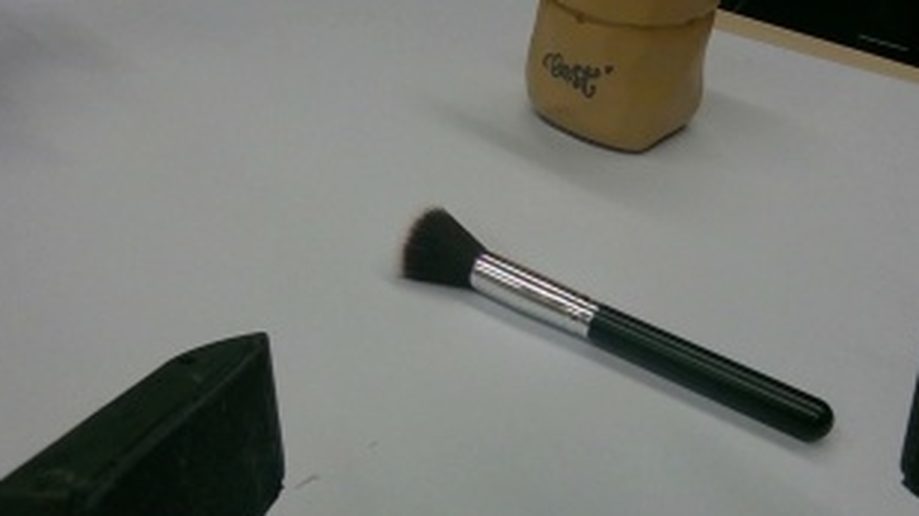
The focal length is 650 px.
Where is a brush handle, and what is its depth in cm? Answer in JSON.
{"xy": [710, 375], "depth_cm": 18.6}
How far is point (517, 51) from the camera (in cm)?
39.1
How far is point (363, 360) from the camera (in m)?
0.201
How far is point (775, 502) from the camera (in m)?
0.169
